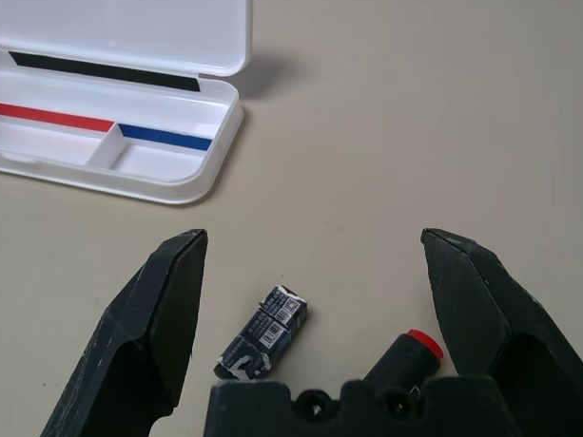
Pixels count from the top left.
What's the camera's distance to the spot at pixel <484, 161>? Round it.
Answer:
21 cm
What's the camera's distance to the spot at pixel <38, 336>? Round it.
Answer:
15 cm
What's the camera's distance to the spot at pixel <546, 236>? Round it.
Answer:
18 cm
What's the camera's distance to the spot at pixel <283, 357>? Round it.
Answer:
15 cm
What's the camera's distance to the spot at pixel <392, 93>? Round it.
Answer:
25 cm
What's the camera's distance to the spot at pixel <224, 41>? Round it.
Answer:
22 cm
